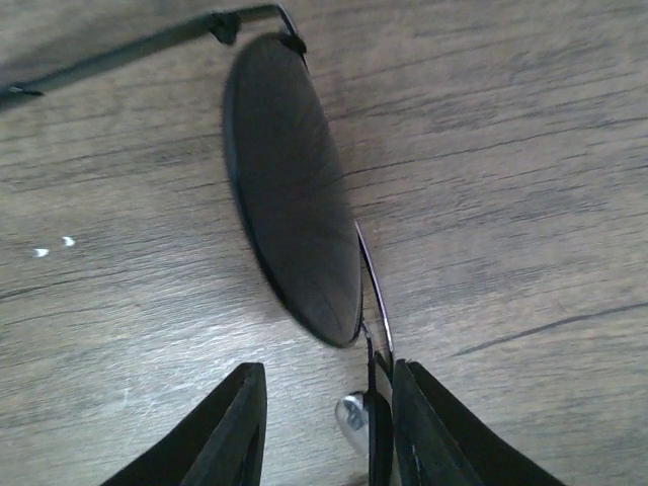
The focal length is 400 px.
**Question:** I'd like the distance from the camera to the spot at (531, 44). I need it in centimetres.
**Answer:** Around 9.3 centimetres

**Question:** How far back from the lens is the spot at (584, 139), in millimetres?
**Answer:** Around 100 millimetres

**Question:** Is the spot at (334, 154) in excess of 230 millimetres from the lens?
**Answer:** No

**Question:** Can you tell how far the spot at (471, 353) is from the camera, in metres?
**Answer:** Around 0.118 metres

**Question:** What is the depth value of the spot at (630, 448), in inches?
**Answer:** Around 5.2 inches

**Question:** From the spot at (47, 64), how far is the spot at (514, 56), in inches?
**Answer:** Around 4.3 inches

